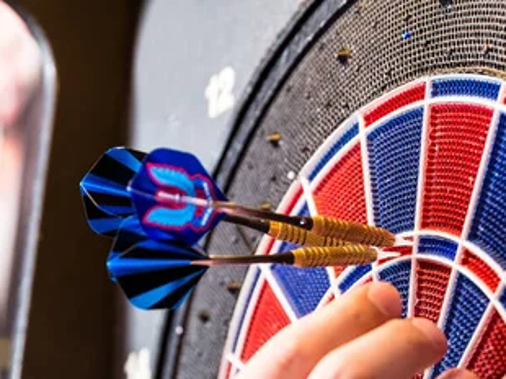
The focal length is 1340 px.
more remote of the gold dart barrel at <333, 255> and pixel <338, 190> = pixel <338, 190>
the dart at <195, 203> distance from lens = 56 cm
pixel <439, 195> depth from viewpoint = 63 cm
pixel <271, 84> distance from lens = 78 cm
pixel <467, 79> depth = 62 cm
